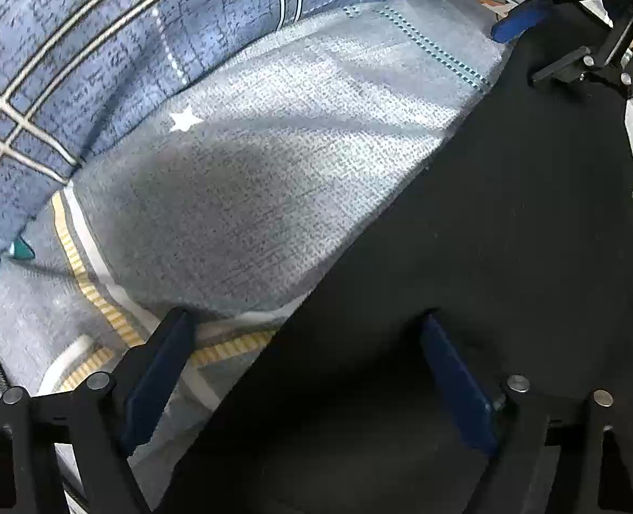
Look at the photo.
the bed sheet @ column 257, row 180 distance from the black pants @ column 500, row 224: 111 mm
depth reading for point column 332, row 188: 136 mm
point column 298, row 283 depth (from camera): 125 mm
